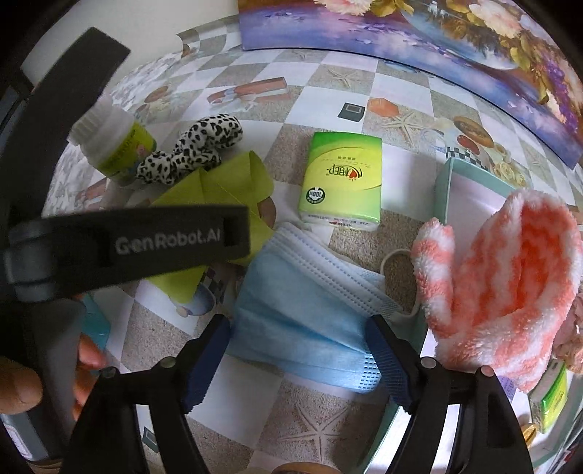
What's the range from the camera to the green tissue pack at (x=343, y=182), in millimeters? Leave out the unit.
123
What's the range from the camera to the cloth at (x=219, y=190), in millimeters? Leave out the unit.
147
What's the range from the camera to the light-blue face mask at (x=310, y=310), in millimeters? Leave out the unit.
113
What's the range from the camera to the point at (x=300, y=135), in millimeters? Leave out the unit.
166
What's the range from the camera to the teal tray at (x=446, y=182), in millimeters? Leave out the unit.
109
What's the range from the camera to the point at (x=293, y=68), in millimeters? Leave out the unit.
199
